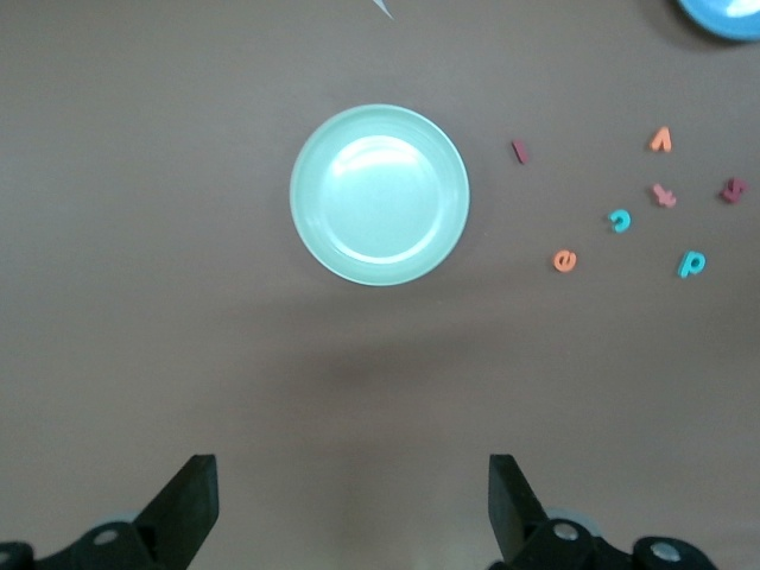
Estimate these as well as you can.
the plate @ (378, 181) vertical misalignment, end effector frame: up: 154 millimeters
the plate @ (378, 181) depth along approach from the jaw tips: 375 millimeters
